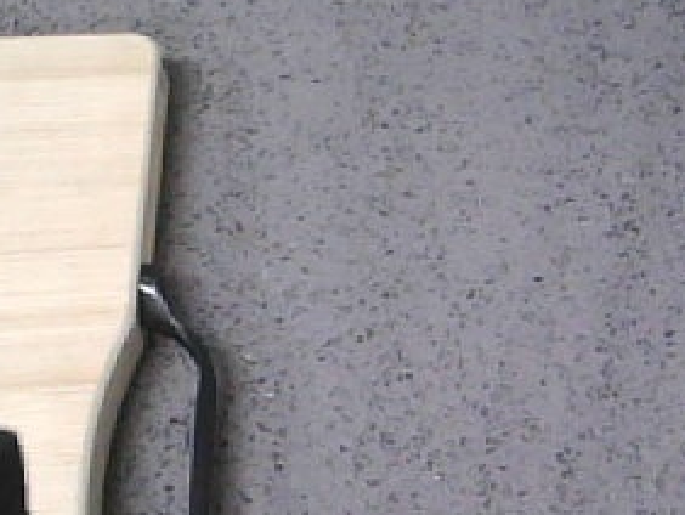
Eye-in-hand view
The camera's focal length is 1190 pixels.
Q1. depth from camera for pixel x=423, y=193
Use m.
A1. Close to 0.357 meters.

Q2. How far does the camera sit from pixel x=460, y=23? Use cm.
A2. About 39.2 centimeters from the camera.

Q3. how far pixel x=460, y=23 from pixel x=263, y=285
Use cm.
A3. Roughly 11.6 centimeters.

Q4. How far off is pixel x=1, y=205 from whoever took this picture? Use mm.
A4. The camera is 343 millimeters from pixel x=1, y=205.

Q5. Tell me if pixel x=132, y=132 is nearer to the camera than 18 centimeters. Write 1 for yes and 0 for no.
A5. 0

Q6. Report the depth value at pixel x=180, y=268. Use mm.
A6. 349 millimeters.

